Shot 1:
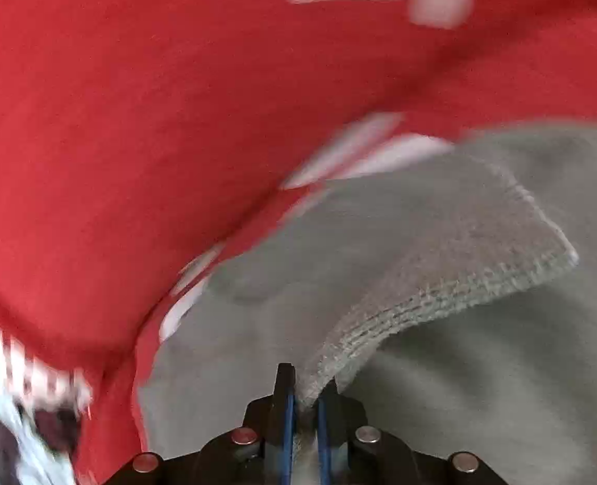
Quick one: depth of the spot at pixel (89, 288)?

Around 11.9 in

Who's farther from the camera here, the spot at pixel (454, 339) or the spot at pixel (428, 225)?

The spot at pixel (428, 225)

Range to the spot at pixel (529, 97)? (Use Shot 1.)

Around 6.2 in

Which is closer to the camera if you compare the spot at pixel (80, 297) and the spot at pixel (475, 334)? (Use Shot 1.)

The spot at pixel (475, 334)

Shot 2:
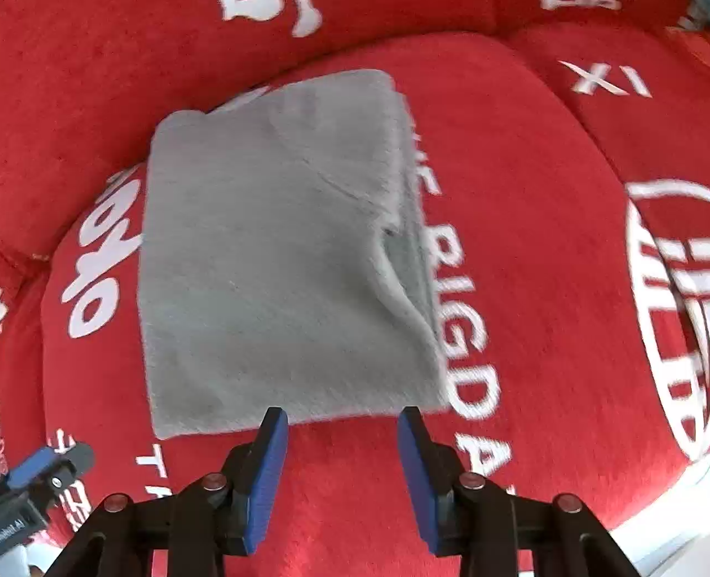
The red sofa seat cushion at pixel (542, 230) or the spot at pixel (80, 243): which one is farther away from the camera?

The spot at pixel (80, 243)

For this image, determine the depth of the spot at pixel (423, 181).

Around 9.4 in

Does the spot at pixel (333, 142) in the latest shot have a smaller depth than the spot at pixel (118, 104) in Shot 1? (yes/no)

No

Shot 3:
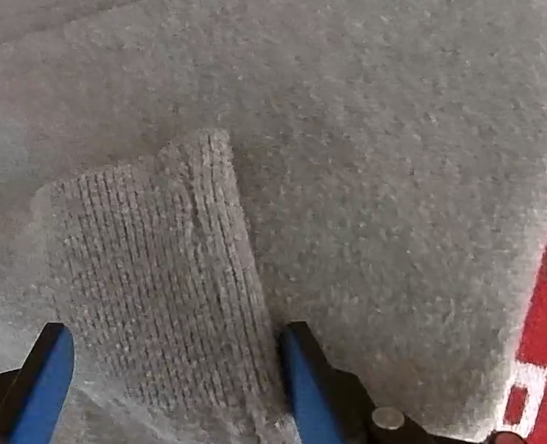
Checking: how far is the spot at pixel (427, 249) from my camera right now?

Around 4.7 in

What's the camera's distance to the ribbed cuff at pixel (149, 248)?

Around 5.0 in

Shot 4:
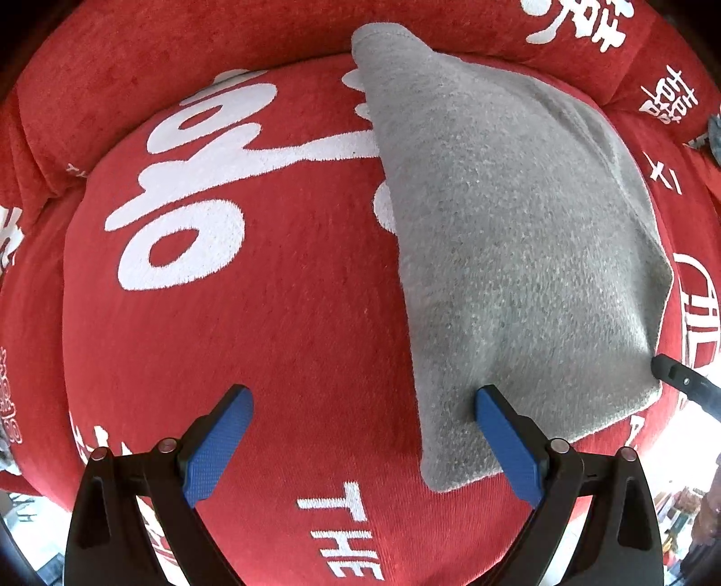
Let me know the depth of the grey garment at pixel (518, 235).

Around 4.4 in

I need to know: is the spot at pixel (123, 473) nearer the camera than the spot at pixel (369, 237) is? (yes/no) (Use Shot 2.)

No

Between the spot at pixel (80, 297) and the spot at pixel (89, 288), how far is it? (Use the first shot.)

Around 1.1 in

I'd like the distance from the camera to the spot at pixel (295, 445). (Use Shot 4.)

Around 5.5 in

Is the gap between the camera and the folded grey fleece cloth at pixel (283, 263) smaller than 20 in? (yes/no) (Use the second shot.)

Yes

